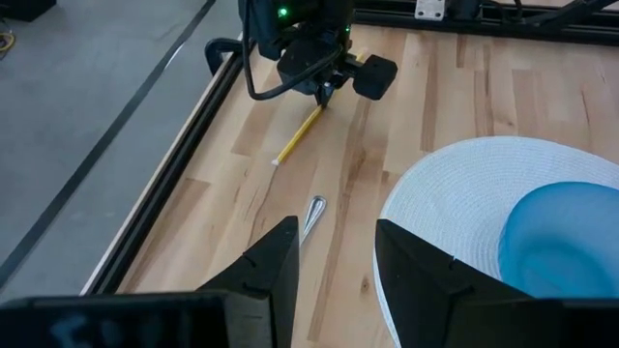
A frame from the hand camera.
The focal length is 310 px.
> Estimate the distance between the fingertips and the yellow straw at x=316, y=112. Measure in mm. Roughly is fine. Write numbers in words.
three hundred eighty-seven millimetres
